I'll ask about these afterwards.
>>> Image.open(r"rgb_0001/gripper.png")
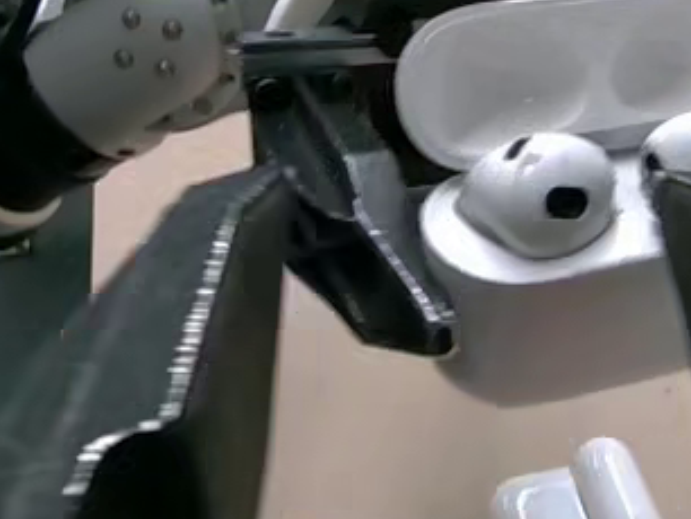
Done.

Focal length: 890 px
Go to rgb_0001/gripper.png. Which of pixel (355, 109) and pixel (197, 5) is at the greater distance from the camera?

Pixel (197, 5).

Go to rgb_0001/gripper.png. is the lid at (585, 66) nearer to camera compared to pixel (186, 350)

No.

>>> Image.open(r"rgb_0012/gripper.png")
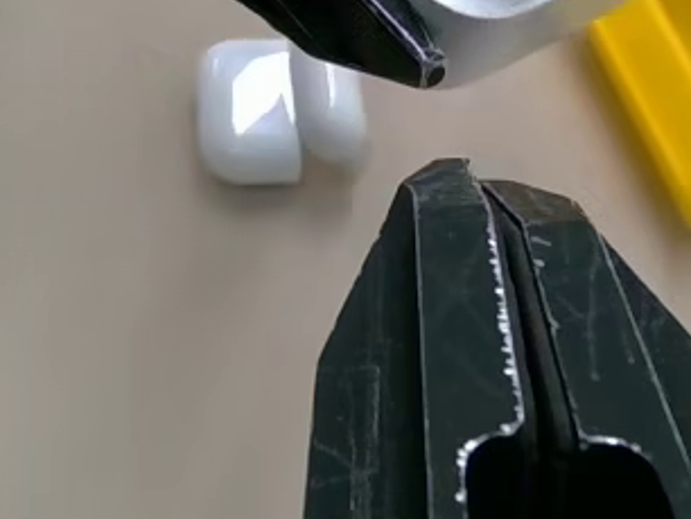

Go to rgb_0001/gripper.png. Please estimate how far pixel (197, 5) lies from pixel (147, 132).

4.7 cm.

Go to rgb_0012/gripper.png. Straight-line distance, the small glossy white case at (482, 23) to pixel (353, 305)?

5.4 cm.

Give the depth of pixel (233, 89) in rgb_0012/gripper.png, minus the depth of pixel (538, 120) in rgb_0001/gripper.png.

13.6 cm.

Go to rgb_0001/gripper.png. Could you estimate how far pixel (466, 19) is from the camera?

12.7 cm.

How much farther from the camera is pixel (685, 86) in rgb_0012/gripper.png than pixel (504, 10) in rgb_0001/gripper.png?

15.0 cm.

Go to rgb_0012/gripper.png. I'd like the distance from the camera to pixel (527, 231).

7.6 cm.

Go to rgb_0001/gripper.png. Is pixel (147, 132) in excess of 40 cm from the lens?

No.

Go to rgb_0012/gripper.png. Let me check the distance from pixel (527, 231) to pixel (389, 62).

4.8 cm.

